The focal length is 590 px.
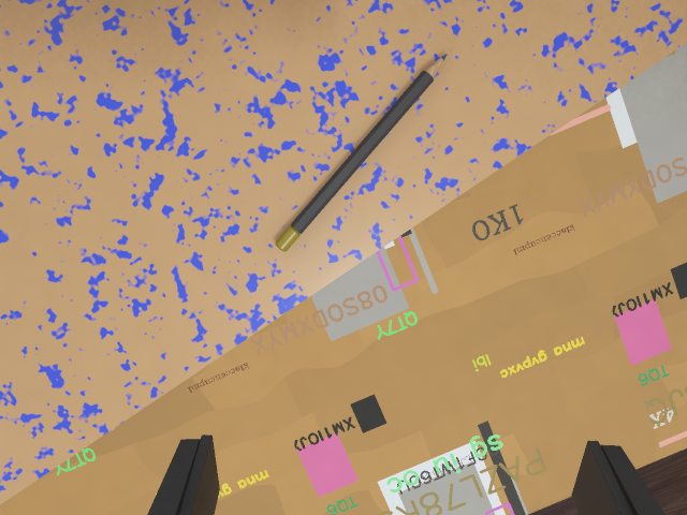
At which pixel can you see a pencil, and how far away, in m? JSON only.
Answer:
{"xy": [359, 156], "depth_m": 0.333}

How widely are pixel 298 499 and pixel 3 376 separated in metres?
0.193

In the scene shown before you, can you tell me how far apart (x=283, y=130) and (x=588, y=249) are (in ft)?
0.642

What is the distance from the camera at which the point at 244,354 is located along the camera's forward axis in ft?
1.167

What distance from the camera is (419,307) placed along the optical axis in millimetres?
357

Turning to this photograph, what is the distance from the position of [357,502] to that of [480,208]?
0.200 metres

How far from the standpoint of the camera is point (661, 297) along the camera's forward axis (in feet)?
1.194

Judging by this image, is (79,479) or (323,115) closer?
(323,115)

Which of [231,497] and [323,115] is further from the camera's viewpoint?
[231,497]

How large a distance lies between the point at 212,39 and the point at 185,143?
0.059 meters

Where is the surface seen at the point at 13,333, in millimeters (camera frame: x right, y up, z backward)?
(-193, -44, -346)

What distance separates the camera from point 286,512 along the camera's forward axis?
0.373m

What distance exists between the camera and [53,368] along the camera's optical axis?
350 mm

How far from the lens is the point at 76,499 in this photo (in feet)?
1.194

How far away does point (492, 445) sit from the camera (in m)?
0.373

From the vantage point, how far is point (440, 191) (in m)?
0.346

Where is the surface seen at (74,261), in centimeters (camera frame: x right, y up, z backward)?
(-15.6, -0.2, -34.1)
